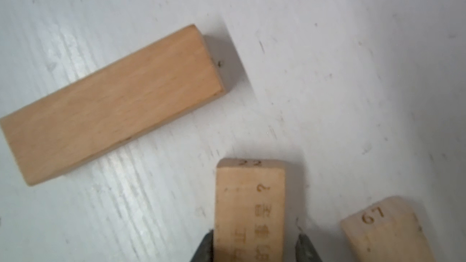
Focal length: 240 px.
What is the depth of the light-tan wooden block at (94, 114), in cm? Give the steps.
Real size: about 7.3 cm
Edge pixels: (13, 154), (210, 58)
Apparent size = sqrt((210 - 13)^2 + (154 - 58)^2) = 219 px
Distance from the camera = focal length * real size / apparent size = 240 * 7.3 / 219 = 8.0 cm
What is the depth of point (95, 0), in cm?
9.9
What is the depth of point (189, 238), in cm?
9.9
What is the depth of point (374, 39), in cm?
10.1
